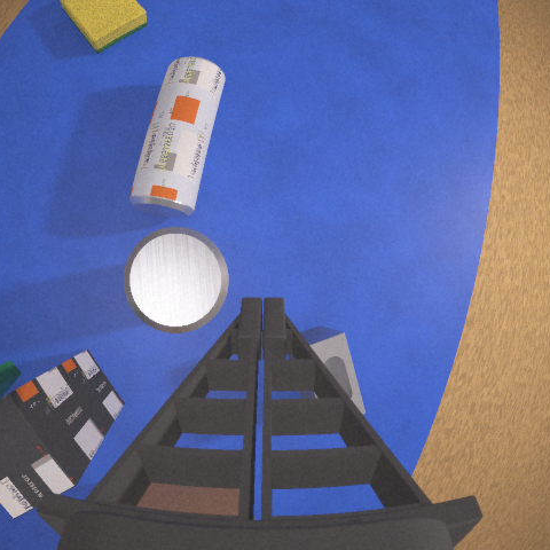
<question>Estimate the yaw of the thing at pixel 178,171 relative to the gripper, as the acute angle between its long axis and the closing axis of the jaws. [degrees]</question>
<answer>81 degrees</answer>
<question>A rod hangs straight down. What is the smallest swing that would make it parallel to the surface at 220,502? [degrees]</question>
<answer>0 degrees</answer>
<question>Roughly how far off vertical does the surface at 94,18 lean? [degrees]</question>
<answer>90 degrees</answer>
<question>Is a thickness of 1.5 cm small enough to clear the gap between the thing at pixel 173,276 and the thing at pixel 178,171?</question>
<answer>yes</answer>
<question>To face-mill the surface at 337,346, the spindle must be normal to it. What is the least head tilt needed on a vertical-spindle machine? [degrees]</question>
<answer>0 degrees</answer>
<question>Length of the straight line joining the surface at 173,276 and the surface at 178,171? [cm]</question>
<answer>11.6 cm</answer>
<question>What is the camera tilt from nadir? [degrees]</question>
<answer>13 degrees</answer>
